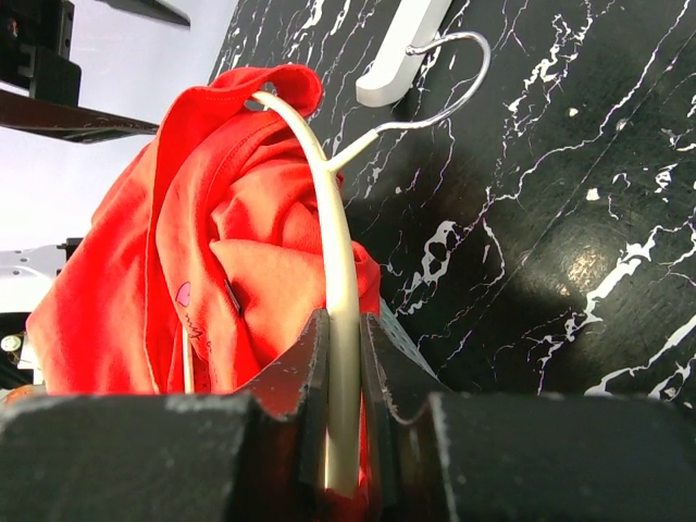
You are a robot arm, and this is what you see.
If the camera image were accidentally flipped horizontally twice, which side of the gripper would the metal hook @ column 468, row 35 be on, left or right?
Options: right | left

right

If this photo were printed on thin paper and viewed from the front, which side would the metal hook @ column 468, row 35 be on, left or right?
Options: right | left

right

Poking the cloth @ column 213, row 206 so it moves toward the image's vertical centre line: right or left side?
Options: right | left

left

